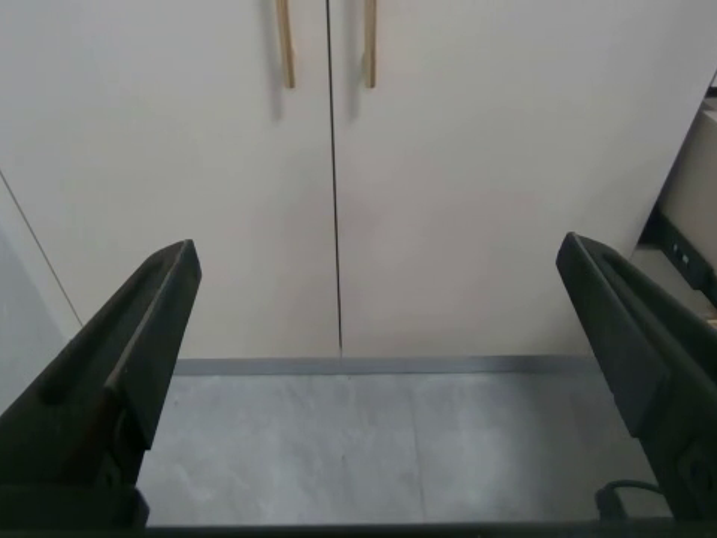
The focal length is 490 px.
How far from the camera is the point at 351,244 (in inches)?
26.78

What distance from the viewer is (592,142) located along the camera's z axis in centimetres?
58.5

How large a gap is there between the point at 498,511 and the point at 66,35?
2.779 ft

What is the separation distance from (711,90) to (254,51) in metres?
0.515

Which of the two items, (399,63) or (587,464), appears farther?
(587,464)

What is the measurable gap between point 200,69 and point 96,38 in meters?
0.107

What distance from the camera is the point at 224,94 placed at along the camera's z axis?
531 mm

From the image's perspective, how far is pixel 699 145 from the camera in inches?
22.90

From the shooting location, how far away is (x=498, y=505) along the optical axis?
75.9 centimetres

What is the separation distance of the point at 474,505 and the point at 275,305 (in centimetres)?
44.5

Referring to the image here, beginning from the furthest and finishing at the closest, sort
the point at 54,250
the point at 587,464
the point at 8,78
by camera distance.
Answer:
the point at 587,464, the point at 54,250, the point at 8,78

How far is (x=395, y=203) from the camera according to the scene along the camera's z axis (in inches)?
25.11

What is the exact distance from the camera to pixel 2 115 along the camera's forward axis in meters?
0.531

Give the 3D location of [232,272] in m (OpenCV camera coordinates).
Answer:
(-0.186, 0.005, 0.705)

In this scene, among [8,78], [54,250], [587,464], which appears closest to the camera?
[8,78]

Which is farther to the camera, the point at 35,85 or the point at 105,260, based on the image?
the point at 105,260

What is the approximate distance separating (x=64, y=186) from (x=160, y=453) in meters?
0.478

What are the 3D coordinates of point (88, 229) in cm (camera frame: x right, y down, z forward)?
(-36.4, -5.4, 63.8)

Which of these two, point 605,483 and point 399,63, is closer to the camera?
point 399,63

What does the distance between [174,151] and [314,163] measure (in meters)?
0.169

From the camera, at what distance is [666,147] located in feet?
1.935

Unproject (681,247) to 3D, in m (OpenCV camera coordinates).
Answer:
(0.408, -0.027, 0.615)

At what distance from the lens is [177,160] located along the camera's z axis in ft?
1.906
